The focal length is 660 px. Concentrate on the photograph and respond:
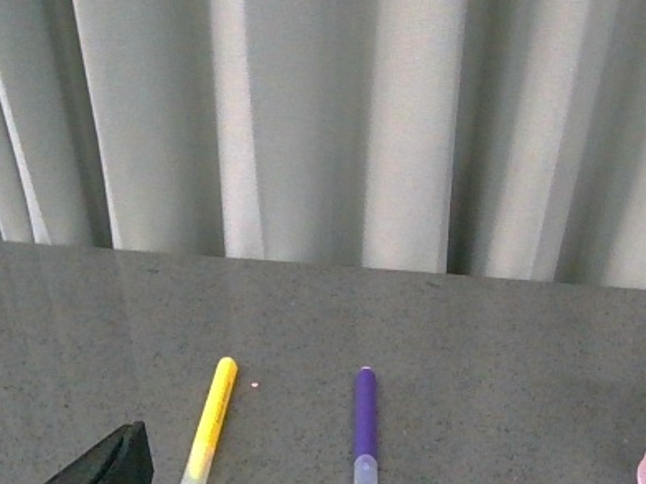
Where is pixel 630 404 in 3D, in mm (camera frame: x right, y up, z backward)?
(240, -126, -493)

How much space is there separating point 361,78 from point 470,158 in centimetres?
13.3

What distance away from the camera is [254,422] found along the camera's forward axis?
466mm

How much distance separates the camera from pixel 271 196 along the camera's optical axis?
2.149 feet

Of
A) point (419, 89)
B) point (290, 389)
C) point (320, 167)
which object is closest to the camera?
point (290, 389)

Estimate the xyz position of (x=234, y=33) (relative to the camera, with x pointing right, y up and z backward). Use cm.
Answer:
(-7.4, 17.6, -58.3)

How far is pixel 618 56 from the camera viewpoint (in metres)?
0.602

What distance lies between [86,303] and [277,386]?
0.717 ft

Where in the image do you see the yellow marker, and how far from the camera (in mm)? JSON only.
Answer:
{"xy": [210, 427], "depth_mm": 444}

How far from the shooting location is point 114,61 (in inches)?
23.78

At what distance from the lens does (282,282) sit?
65.5 centimetres

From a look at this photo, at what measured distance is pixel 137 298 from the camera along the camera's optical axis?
0.622 m

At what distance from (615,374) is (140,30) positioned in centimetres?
50.4

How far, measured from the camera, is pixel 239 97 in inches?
24.02

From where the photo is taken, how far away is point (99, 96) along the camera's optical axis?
614 millimetres

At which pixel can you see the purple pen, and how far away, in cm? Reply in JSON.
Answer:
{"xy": [365, 435], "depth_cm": 44.0}

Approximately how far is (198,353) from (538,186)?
346 millimetres

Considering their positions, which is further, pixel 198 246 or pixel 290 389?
pixel 198 246

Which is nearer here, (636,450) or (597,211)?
(636,450)
